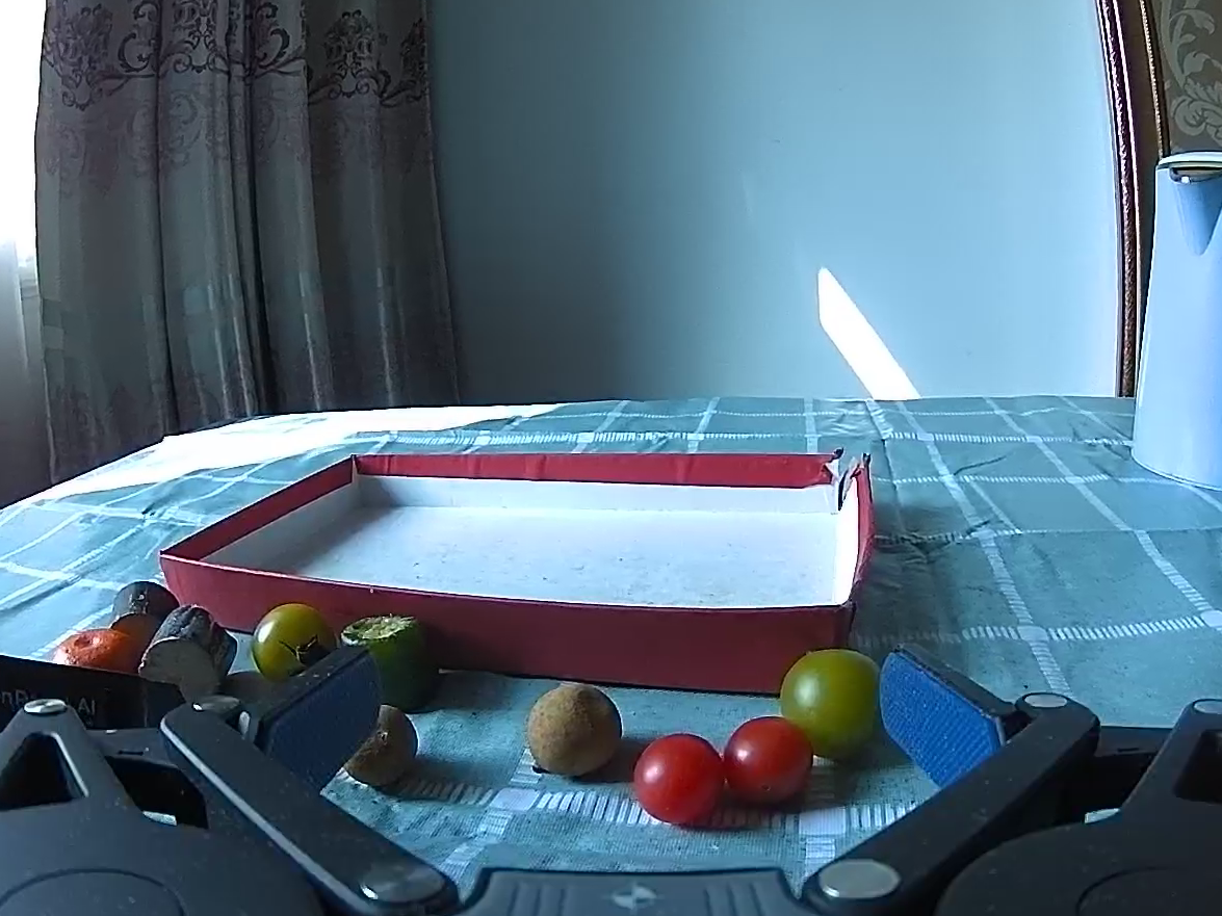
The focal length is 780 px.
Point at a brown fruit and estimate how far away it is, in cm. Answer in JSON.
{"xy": [573, 734], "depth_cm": 22.2}
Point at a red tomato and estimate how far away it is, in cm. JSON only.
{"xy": [677, 776], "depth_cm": 19.8}
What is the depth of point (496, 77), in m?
1.351
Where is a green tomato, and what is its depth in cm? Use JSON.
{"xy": [827, 696], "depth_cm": 21.8}
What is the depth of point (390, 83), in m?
1.362
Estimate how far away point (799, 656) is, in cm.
25.3
